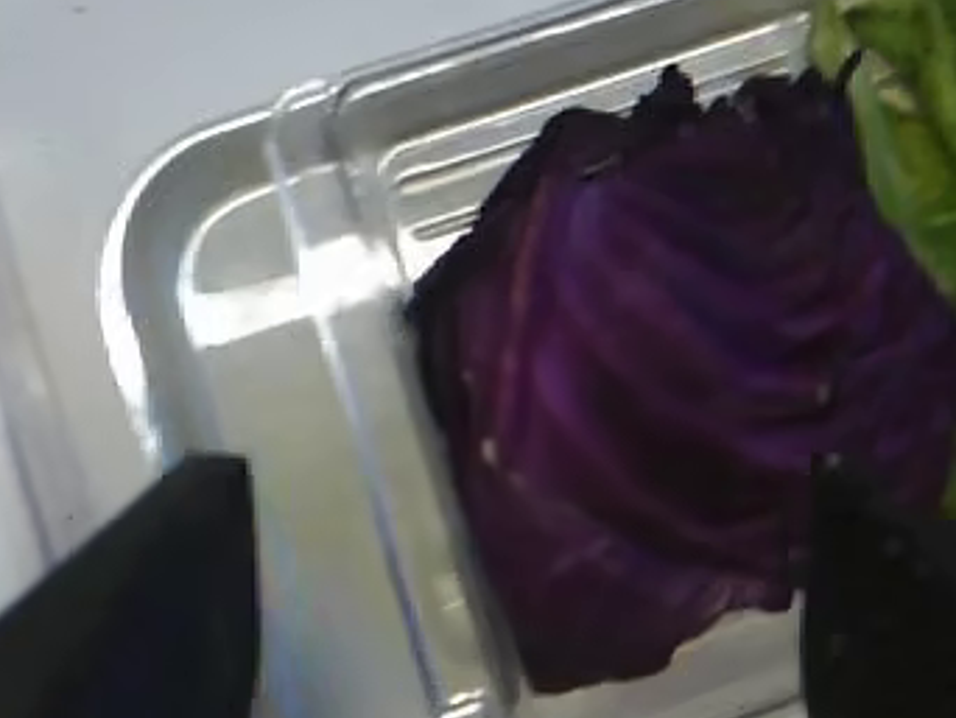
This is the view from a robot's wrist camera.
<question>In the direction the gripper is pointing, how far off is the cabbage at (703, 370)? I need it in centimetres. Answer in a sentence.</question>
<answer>The axial distance from the jaws to the cabbage at (703, 370) is 12.3 centimetres.</answer>
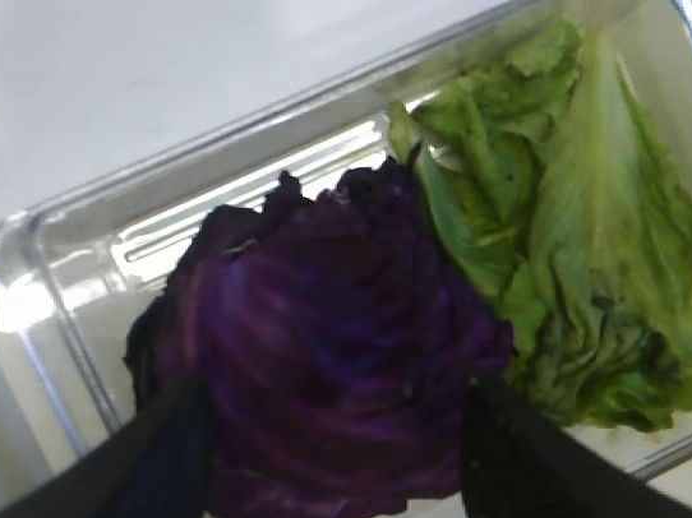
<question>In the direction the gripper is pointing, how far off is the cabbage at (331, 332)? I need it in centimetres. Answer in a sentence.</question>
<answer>The axial distance from the jaws to the cabbage at (331, 332) is 4.7 centimetres.</answer>
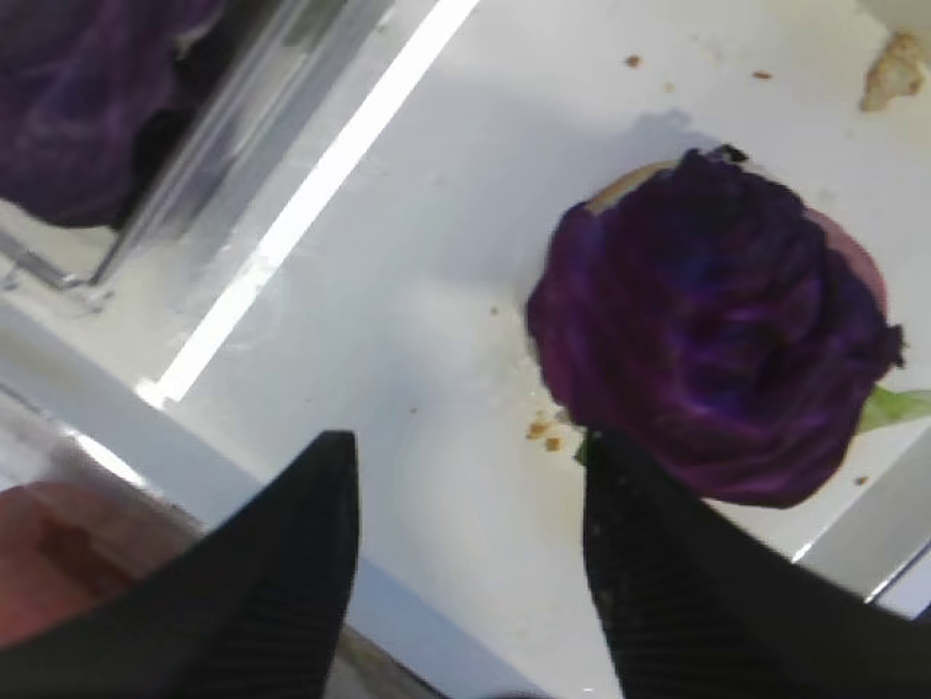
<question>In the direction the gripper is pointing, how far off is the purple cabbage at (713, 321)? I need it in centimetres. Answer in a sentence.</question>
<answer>The axial distance from the jaws to the purple cabbage at (713, 321) is 5.9 centimetres.</answer>
